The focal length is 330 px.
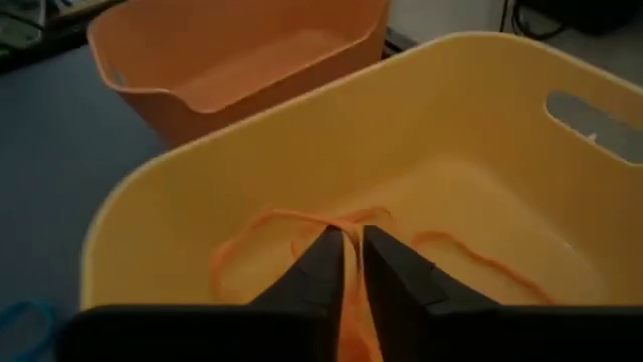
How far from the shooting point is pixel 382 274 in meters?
0.082

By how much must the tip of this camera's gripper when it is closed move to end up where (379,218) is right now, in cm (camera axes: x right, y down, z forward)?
(2.1, 0.2, 7.7)

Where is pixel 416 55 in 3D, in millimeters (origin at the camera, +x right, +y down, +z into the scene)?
(45, -61, 157)

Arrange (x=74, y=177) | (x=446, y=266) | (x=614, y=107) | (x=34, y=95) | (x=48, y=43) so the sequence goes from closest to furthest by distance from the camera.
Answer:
1. (x=614, y=107)
2. (x=446, y=266)
3. (x=74, y=177)
4. (x=34, y=95)
5. (x=48, y=43)

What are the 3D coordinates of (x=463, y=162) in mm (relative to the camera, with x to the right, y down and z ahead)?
(86, -12, 198)

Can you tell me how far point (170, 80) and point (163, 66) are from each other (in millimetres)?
13

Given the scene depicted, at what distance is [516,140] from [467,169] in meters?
0.032

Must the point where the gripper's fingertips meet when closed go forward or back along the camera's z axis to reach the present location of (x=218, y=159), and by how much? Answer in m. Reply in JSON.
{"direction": "forward", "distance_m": 0.033}

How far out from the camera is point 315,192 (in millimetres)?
180

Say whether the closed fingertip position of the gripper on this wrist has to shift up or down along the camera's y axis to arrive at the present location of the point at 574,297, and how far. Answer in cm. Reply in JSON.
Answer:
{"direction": "down", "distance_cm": 3.3}

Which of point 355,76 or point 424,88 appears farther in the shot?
point 424,88

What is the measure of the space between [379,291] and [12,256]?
0.254 metres

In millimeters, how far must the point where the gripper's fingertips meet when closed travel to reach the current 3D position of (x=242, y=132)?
68

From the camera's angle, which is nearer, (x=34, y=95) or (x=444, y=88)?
(x=444, y=88)

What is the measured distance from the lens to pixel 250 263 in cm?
17.9

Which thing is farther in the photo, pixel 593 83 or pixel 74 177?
pixel 74 177

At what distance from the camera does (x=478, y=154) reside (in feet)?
0.633

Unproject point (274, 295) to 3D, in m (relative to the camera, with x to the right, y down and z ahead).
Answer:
(-0.009, 0.021, 0.061)

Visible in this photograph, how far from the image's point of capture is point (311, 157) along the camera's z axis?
165mm

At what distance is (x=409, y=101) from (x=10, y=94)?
0.425 meters

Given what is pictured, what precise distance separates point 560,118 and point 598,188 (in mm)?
37

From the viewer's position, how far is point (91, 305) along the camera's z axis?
99 millimetres

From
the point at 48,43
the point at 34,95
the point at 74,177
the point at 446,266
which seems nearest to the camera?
the point at 446,266

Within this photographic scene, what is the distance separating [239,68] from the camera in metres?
0.314

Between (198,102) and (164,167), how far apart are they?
176 mm

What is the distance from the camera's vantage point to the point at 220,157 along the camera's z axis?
0.467 ft

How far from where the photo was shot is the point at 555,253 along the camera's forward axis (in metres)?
0.159
